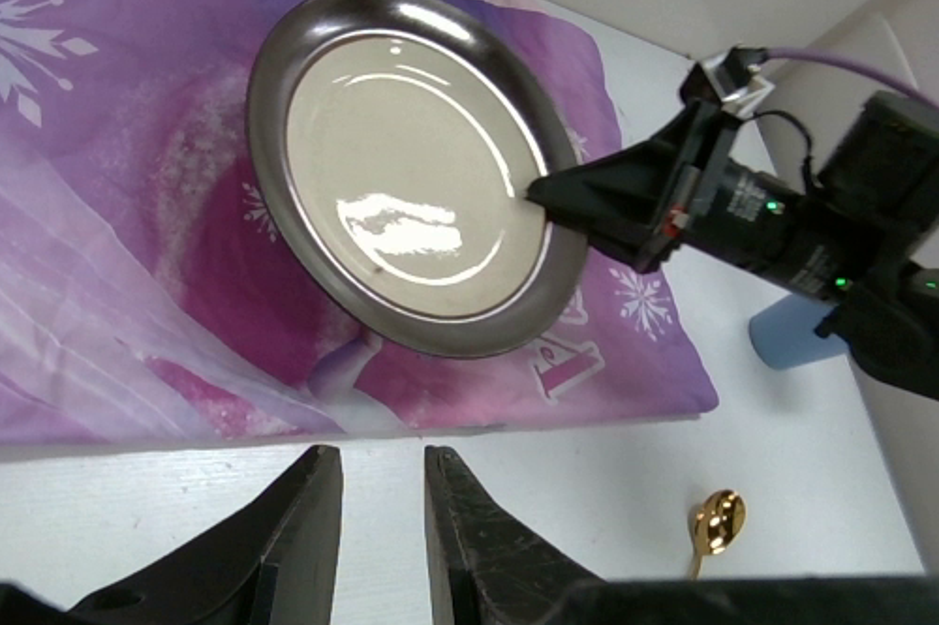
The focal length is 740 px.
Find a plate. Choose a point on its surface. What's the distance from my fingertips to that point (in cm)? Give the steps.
Where the fingertips would meet: at (378, 458), depth ≈ 14.9 cm
Plate: at (404, 132), depth ≈ 43.3 cm
Ahead = object depth − fingertip depth = 43.3 − 14.9 = 28.4 cm
Right of the fingertips ≈ 0.4 cm
Down from the fingertips ≈ -16.1 cm
Distance = √(ahead² + right² + down²) = √(28.4² + 0.4² + (-16.1)²) = 32.6 cm
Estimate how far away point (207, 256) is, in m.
0.415
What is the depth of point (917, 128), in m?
0.368
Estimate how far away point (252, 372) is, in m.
0.398
